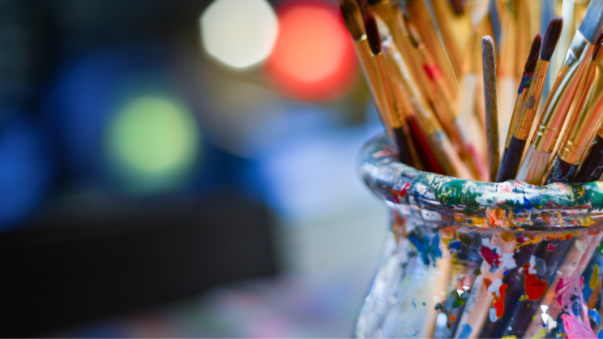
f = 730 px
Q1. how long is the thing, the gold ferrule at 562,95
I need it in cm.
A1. 3.5 cm

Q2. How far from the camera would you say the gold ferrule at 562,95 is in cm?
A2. 20.8 cm

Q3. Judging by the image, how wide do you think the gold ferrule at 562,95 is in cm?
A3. 0.6 cm

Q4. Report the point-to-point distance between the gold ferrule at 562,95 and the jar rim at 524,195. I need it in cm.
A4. 3.2 cm

